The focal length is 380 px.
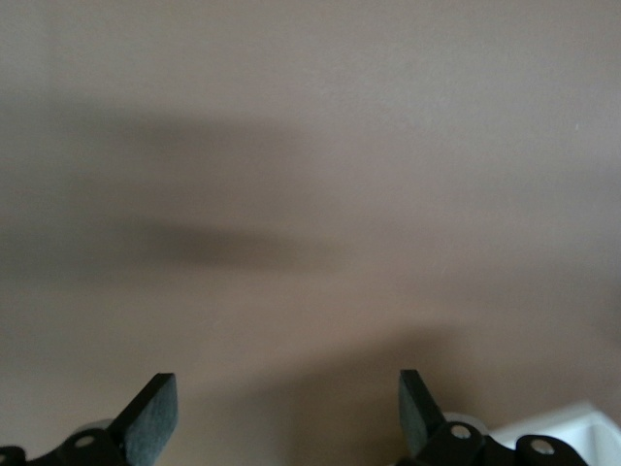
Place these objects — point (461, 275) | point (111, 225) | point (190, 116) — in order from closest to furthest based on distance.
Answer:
1. point (190, 116)
2. point (111, 225)
3. point (461, 275)

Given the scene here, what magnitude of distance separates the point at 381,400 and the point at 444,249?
0.176 meters

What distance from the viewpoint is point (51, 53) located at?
271 mm

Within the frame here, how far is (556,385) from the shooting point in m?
0.405

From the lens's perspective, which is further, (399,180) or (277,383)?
(277,383)

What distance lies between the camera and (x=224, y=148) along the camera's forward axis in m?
0.301

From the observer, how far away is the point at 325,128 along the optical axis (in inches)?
11.89

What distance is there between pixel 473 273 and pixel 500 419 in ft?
0.621

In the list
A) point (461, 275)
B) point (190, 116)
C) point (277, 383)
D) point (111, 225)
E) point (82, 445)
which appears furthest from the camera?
point (277, 383)

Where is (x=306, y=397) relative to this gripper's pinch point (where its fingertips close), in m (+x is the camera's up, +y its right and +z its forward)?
(-0.103, 0.003, 0.223)

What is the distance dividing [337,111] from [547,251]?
238 millimetres

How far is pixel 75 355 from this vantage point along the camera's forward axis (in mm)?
354

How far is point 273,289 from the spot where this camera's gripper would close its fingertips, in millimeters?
183

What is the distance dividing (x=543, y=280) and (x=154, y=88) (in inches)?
15.13

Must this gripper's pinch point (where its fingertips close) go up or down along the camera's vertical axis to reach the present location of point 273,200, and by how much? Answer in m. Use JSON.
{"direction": "up", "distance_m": 0.093}

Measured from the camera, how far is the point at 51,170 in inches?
11.71

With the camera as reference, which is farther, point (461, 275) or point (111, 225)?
point (461, 275)

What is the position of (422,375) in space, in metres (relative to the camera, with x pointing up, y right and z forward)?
(-0.143, 0.113, 0.388)

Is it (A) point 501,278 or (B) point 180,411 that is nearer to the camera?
(A) point 501,278

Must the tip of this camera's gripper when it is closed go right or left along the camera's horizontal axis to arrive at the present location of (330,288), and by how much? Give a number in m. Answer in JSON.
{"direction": "right", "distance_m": 0.026}

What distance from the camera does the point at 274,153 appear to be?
30.6cm

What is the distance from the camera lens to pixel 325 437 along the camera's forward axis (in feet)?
1.336

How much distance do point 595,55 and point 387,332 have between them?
0.291 meters

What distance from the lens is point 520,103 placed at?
306mm

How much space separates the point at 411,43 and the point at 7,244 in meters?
0.369

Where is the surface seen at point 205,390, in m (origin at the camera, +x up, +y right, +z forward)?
(-0.154, -0.109, 0.376)

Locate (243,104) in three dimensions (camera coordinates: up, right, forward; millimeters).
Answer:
(103, -55, 292)
